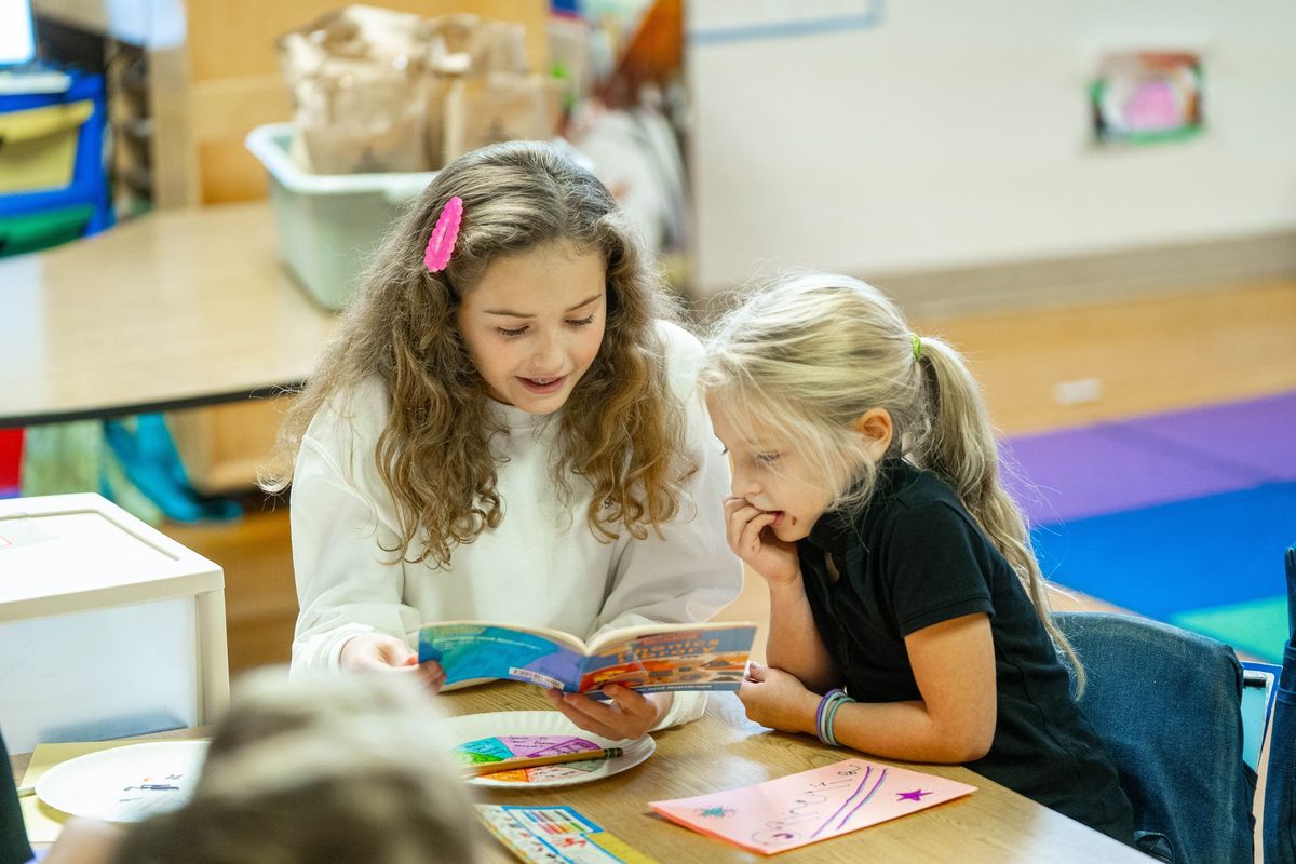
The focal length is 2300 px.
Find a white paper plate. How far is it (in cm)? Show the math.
Pixel: (543, 727)
Edge pixels: (440, 727), (649, 755)
Span in the image = √((649 − 440)² + (755 − 727)²) = 211 px
True span ≈ 17.9 cm
Depth = focal length × true span ÷ span in the image = 2300 × 17.9 ÷ 211 = 195.1 cm
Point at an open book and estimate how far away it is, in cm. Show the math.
Pixel: (592, 660)
Edge pixels: (419, 651), (745, 660)
Span in the image = √((745 − 419)² + (660 − 651)²) = 326 px
True span ≈ 25.8 cm
Depth = focal length × true span ÷ span in the image = 2300 × 25.8 ÷ 326 = 182.0 cm
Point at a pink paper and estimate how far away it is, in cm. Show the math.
Pixel: (811, 804)
Edge pixels: (653, 809), (974, 787)
Span in the image = √((974 − 653)² + (809 − 787)²) = 322 px
True span ≈ 25.2 cm
Depth = focal length × true span ÷ span in the image = 2300 × 25.2 ÷ 322 = 180.0 cm
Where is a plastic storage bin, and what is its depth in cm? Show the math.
Pixel: (328, 215)
Edge pixels: (257, 127), (364, 264)
Span in the image = √((364 − 257)² + (264 − 127)²) = 174 px
True span ≈ 23.0 cm
Depth = focal length × true span ÷ span in the image = 2300 × 23.0 ÷ 174 = 304.0 cm
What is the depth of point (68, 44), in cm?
394.6
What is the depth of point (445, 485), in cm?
209.8
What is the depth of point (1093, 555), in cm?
404.7
